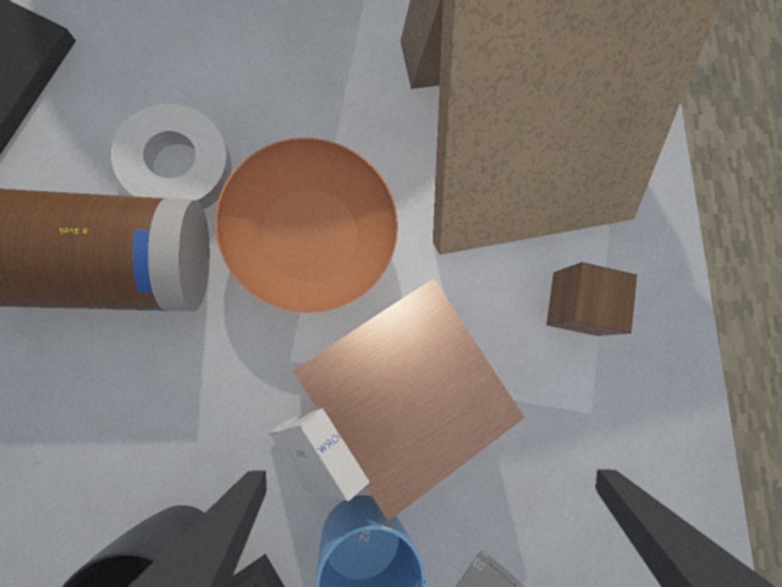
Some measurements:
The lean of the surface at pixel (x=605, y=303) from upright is 90°.
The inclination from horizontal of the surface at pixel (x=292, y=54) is 0°.
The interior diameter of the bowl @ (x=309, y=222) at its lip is 0.110 m.
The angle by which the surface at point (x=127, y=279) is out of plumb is 54°.
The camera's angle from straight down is 11°.
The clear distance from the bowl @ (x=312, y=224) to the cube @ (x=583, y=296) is 0.122 m.
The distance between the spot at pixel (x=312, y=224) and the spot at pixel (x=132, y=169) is 0.116 m.
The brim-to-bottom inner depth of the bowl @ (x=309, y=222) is 0.029 m.
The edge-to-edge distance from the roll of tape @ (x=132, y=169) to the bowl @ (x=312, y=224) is 0.014 m.
